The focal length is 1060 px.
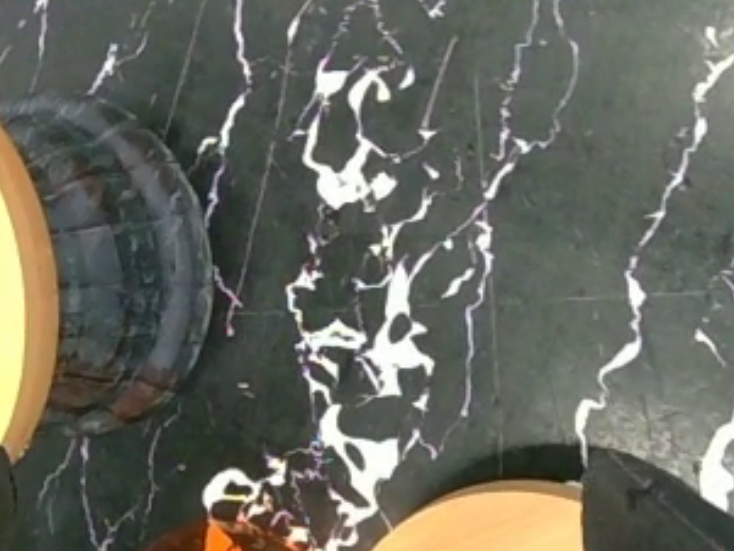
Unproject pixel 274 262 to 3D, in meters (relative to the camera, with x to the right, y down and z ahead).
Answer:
(-0.029, -0.004, 0.326)

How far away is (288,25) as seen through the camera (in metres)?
0.32

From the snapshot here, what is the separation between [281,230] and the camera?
1.063 ft

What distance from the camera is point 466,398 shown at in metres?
0.30

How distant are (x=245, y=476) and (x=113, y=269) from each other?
0.09 meters

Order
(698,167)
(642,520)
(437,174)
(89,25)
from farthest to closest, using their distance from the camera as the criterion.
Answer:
(89,25)
(437,174)
(698,167)
(642,520)

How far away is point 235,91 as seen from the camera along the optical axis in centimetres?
32.5

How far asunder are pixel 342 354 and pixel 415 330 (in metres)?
0.03

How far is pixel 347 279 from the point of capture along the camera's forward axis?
1.037 feet

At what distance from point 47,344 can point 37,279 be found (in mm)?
15

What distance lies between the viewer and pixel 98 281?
291mm

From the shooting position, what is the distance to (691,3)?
26.9 cm

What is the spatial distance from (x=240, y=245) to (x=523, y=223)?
0.09 metres

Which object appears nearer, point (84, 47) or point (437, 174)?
point (437, 174)

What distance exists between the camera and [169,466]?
35.2 cm

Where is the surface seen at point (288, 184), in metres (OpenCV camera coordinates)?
(-0.024, -0.027, 0.321)

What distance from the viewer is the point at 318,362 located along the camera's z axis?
1.061 ft

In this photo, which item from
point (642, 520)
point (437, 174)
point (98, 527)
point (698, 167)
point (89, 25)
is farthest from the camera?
point (98, 527)

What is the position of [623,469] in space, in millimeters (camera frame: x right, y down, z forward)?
(32, 24, 131)

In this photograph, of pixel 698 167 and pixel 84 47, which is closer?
pixel 698 167

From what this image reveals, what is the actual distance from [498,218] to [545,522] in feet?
0.28

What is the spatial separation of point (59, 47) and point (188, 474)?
0.484 ft

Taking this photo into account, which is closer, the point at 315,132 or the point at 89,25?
the point at 315,132
